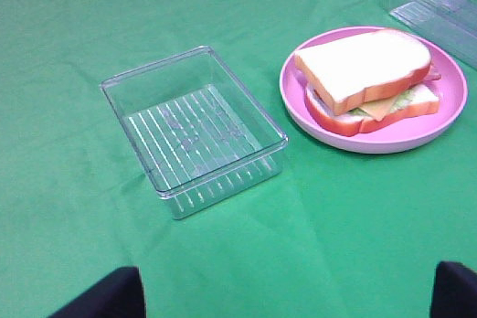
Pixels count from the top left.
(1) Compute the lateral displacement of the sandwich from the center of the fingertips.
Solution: 9.0 cm to the right
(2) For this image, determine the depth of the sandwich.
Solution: About 47.9 cm
